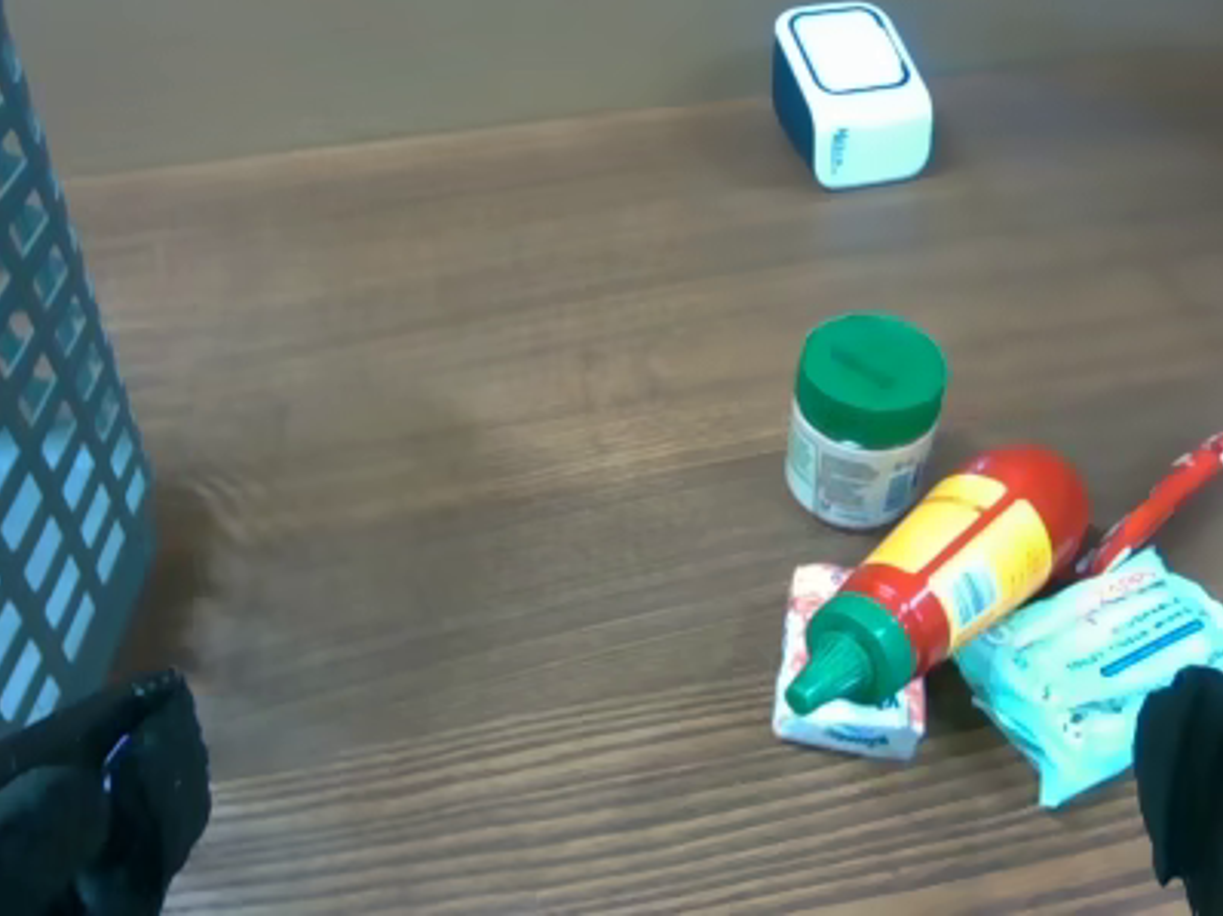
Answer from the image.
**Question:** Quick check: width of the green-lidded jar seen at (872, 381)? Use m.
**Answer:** About 0.061 metres across.

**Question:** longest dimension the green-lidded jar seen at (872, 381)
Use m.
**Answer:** 0.102 metres end to end.

